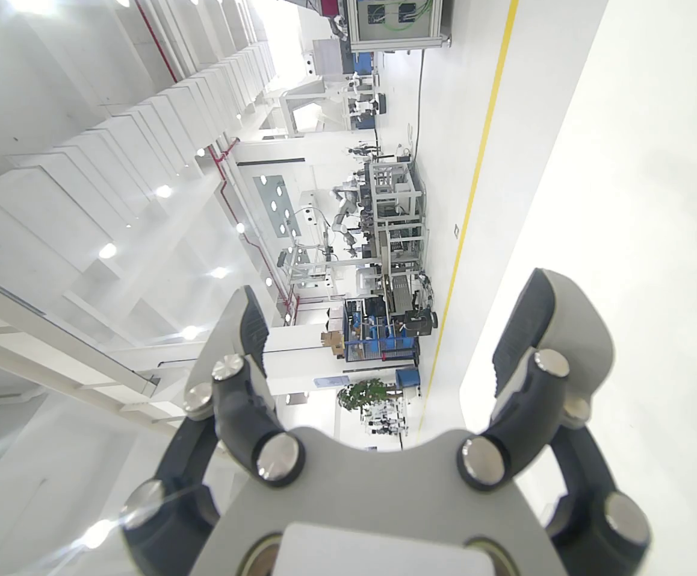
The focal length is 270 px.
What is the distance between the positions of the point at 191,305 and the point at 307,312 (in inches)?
100.67

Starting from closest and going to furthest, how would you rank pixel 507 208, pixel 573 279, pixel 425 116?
pixel 573 279 → pixel 507 208 → pixel 425 116

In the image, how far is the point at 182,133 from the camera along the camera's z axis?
387.5cm

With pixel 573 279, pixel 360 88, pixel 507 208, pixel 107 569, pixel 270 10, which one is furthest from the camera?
pixel 360 88

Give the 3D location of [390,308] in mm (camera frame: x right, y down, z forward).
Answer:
(780, 344, 4713)

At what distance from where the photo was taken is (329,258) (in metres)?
5.199

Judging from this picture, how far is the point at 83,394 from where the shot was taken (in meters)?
4.901

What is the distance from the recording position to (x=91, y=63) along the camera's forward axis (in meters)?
3.670

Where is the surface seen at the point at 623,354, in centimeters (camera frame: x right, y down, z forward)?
(25.0, 6.0, 21.7)

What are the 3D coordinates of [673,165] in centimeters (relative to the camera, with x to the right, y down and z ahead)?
(22.7, -8.5, 15.3)

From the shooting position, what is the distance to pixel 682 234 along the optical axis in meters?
0.154

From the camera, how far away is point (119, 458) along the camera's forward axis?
17.303 ft

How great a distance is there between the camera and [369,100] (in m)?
6.192

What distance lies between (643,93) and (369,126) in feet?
24.444

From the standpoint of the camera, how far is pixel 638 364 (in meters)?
0.204

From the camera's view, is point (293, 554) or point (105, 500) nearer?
point (293, 554)

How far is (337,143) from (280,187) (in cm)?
179.6

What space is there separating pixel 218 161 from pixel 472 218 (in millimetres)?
5010

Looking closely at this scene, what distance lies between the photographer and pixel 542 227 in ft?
0.999

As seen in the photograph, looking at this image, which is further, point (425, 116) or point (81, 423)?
point (81, 423)

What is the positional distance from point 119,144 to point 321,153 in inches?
162.84

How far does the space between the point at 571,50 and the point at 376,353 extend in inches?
213.77

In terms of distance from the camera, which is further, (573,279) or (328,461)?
(573,279)
